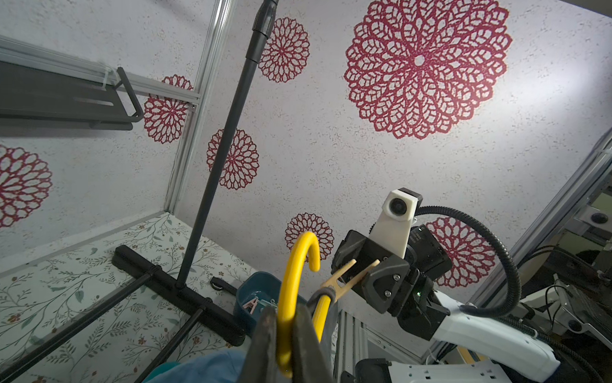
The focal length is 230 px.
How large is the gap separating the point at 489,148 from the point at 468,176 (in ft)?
0.260

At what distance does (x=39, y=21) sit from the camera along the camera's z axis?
0.328m

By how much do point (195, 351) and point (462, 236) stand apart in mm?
736

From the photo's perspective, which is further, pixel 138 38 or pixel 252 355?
pixel 138 38

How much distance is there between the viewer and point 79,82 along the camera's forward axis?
0.391 meters

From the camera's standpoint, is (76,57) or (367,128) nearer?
(76,57)

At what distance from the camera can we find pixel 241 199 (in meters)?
0.814

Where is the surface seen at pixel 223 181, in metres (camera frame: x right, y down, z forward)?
(-0.306, -0.035, 0.816)

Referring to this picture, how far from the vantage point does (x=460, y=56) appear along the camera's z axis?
0.599 m

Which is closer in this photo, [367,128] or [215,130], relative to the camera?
[367,128]

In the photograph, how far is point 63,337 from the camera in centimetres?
37.5

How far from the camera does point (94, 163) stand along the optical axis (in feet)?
1.670

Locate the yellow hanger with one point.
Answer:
(289, 285)

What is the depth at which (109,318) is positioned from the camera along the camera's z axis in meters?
0.440

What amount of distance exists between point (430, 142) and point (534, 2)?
341 mm

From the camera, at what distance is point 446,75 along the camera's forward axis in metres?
0.612

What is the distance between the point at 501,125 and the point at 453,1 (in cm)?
30.8

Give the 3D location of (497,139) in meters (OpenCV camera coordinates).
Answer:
(0.486, -0.124, 0.619)

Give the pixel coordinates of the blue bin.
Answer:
(242, 297)
